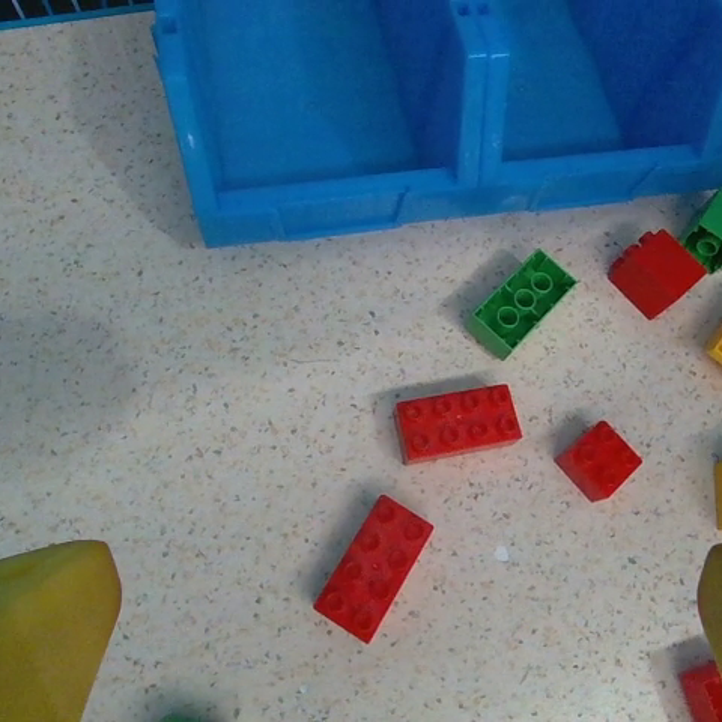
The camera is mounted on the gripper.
Since the green lego @ (536, 289) won't move, the bright blue three-compartment plastic tray @ (331, 116) must go to the right in the image to meet it.
For the green lego @ (536, 289) to get to the red lego @ (355, 600), it must be dragged across the image to the left.
Toward the green lego @ (536, 289), the bright blue three-compartment plastic tray @ (331, 116) must move in the image in this vertical direction: down.
The way the green lego @ (536, 289) must go, vertically in the frame, to land at the red lego @ (355, 600) is down.
